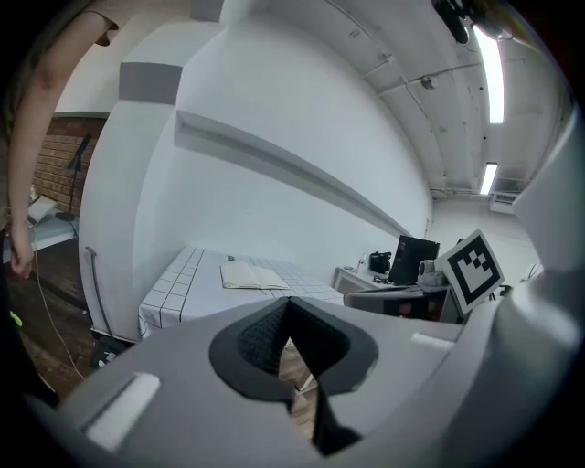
<question>Tell me how far into the scene point x=330, y=316 sits, measured from the camera.</question>
<answer>0.074 metres</answer>
<question>Tell me the distance from the viewpoint to point x=306, y=166.</question>
<answer>0.936 metres</answer>
<question>Where in the image do you see the monitor, and how far from the camera (in meters)?</question>
<answer>x=413, y=259, 1.051 metres</answer>
